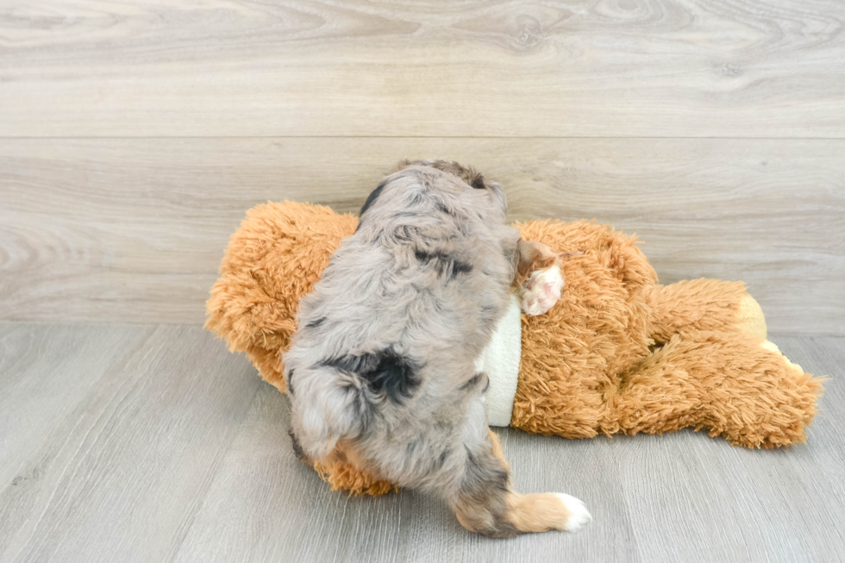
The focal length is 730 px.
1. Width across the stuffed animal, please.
The stuffed animal: about 16.1 centimeters.
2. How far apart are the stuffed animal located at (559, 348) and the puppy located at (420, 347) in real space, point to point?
About 15.0 centimeters.
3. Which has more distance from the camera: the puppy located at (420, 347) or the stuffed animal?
The stuffed animal is further away.
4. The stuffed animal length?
46.7 centimeters end to end.
